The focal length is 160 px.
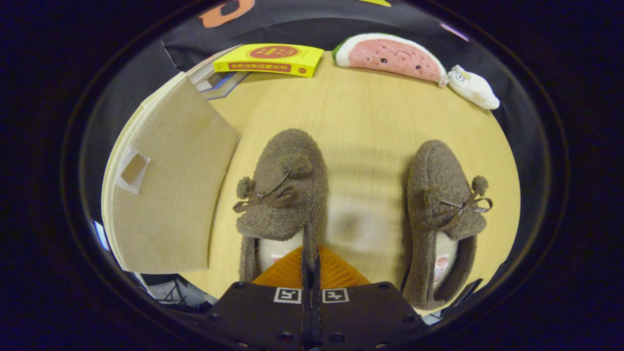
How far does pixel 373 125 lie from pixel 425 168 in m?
0.122

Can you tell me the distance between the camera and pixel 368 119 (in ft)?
0.741

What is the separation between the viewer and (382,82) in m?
0.271

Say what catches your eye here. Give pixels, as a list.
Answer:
- storage box (166, 185)

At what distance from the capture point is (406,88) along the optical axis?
0.855 ft

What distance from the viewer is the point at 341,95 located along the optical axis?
9.96 inches

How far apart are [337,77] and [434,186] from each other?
0.325 meters

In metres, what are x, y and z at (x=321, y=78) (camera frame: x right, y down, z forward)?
(0.012, -0.257, 0.284)

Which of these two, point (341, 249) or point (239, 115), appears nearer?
point (341, 249)

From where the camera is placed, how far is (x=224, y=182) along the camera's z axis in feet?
0.669

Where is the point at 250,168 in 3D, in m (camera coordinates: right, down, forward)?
(-0.091, -0.015, 0.205)

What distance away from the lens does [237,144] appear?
22.4 cm

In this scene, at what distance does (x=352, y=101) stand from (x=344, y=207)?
0.697 feet

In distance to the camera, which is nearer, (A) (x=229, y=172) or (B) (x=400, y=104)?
(A) (x=229, y=172)

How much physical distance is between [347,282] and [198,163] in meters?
0.210

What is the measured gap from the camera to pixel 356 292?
5.8cm

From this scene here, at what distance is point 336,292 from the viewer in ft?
0.197

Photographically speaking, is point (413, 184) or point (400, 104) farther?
point (400, 104)
